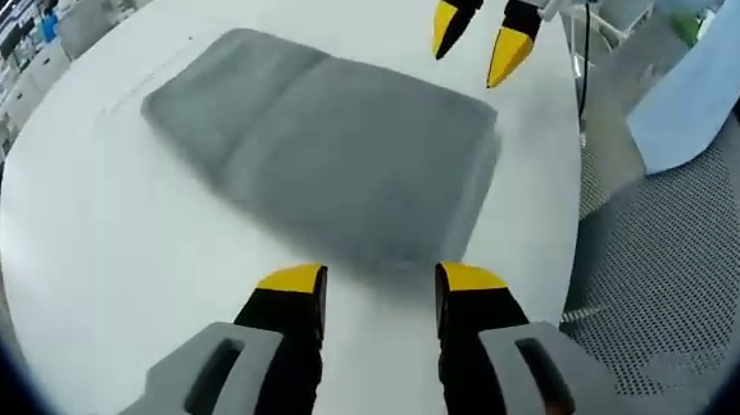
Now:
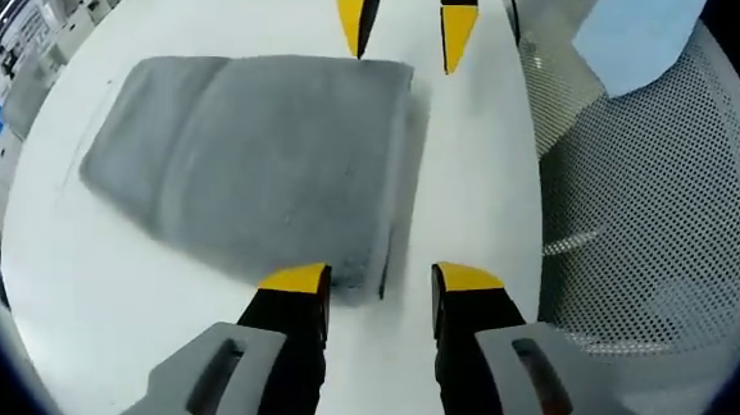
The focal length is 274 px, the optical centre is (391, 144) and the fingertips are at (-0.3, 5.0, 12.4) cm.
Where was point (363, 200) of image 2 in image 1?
[437, 212]
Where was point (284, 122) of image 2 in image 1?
[376, 125]
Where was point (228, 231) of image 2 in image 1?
[303, 206]
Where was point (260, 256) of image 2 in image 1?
[330, 237]
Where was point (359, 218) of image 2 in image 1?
[431, 226]
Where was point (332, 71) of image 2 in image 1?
[427, 93]
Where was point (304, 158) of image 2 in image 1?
[390, 163]
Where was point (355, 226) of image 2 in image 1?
[426, 232]
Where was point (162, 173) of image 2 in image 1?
[240, 136]
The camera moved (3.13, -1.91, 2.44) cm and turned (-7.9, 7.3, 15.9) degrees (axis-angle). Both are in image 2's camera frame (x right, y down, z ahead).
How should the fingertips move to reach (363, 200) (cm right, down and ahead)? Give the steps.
Same point in image 1: (437, 212)
Lens distortion: small
With the camera's turn undone = (437, 212) rotated by (7.9, -7.3, -15.9) degrees = (413, 163)
Disparity in x = 413 - 363 = 50 px
Pixels from centre = 413 - 391 = 22 px
Depth = (focal length × move right - pixels from centre × move ahead) / disparity = (274 × 3.13 - 22 × 2.44) / 50 = (857.62 - 53.68) / 50 = 803.94 / 50 = 16.1 cm
Right of the camera = (x - centre x) × depth / focal length = (363 - 391) × 16.1 / 274 = -1.6 cm
Down from the camera = (y - centre y) × depth / focal length = (200 - 144) × 16.1 / 274 = 3.3 cm
From the fingertips = (right, down, depth) - fingertips = (-1.6, 3.3, 16.1) - (-0.3, 5.0, 12.4) = (-1.3, -1.7, 3.7) cm
If I closed now, would that point be between the fingertips? no
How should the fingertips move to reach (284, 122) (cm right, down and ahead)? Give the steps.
Same point in image 1: (376, 125)
Lens distortion: too large to triangulate
Estimated depth ≈ 18.5 cm
Right of the camera ≈ -7.7 cm
Down from the camera ≈ -1.6 cm
From the fingertips = (right, down, depth) - fingertips = (-7.7, -1.6, 18.5) - (-0.3, 5.0, 12.4) = (-7.4, -6.6, 6.1) cm
If I closed now, would that point be between the fingertips? no
